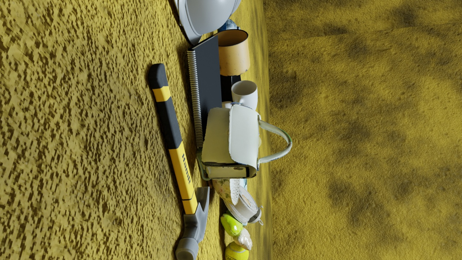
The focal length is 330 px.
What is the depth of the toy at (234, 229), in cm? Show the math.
Endpoints: (222, 214), (251, 248)
Real size ≈ 11.8 cm
Apparent size = √((251 - 222)² + (248 - 214)²) = 45 px
Distance from the camera = focal length · real size / apparent size = 330 · 11.8 / 45 = 86.5 cm
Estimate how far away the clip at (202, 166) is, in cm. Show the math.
Endpoints: (197, 148), (206, 180)
Real size ≈ 7.4 cm
Apparent size = √((206 - 197)² + (180 - 148)²) = 33 px
Distance from the camera = focal length · real size / apparent size = 330 · 7.4 / 33 = 74.0 cm
